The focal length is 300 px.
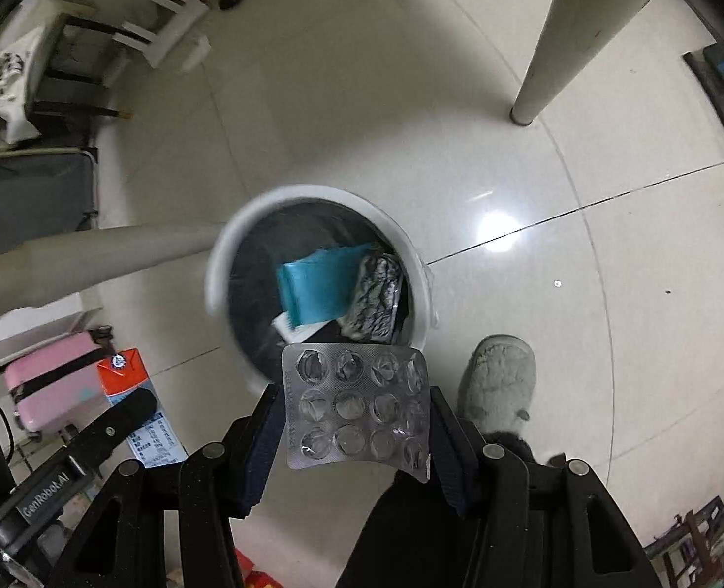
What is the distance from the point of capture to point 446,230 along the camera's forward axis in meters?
0.45

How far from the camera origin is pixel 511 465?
0.06 metres

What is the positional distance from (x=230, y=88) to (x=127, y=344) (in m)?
0.77

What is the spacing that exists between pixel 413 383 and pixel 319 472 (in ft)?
2.02

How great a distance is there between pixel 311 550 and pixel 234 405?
573 mm

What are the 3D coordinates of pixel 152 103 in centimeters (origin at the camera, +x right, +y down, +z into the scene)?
(-54.7, -52.2, 54.1)

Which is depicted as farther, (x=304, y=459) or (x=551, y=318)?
(x=551, y=318)

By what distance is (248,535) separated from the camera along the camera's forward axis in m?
0.77

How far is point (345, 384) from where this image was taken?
0.390ft

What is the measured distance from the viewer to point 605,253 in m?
0.38

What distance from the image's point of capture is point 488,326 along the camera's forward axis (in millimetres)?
454

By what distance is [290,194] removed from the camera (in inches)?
9.32

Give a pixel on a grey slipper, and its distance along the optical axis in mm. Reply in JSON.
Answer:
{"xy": [498, 379], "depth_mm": 427}

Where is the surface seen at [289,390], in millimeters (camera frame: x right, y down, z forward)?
(-30, 40, 120)

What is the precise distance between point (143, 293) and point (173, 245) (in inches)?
15.78

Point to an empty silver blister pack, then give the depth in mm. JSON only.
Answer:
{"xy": [355, 408], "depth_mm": 117}

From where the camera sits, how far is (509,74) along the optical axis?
362 mm

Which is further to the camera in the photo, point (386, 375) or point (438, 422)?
point (386, 375)

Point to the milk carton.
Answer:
[124, 374]

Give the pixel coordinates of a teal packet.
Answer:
[321,288]

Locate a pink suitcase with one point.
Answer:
(45,388)

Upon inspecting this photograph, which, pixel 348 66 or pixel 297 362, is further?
pixel 348 66
